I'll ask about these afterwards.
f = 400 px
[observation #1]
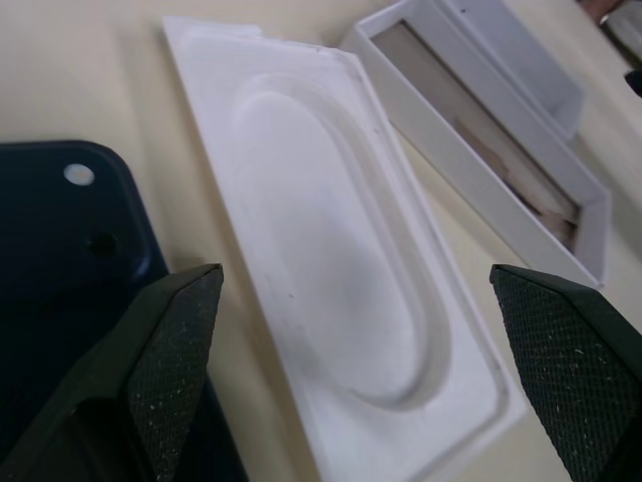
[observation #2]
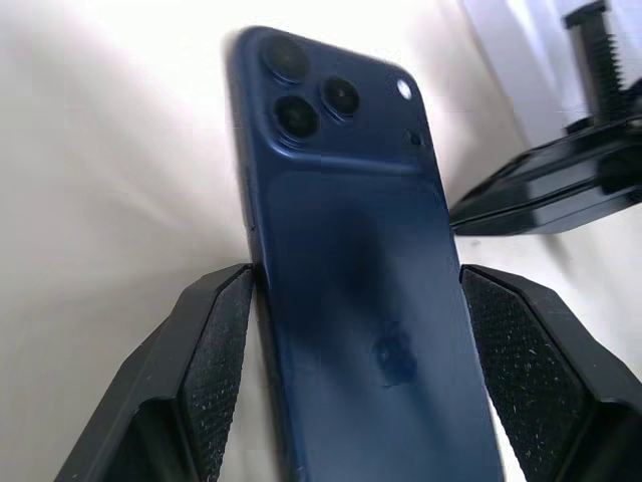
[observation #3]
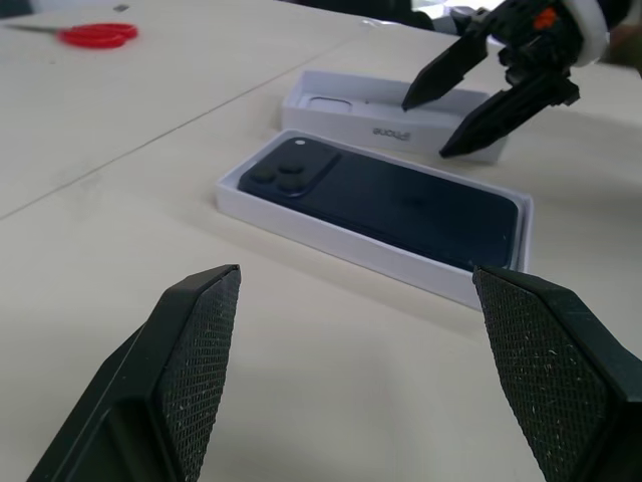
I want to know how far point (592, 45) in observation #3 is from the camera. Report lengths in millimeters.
Looks like 236 millimetres.
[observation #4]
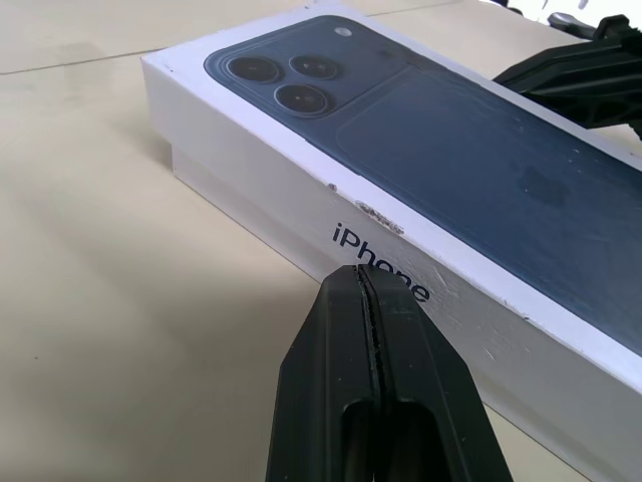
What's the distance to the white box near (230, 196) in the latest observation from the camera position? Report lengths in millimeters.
About 131 millimetres.
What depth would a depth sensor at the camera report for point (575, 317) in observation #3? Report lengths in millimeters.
Roughly 69 millimetres from the viewpoint.
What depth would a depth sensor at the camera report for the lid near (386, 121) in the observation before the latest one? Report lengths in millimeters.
I'd estimate 309 millimetres.
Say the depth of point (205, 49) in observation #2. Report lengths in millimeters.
That's 108 millimetres.
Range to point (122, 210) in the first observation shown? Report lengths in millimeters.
About 103 millimetres from the camera.
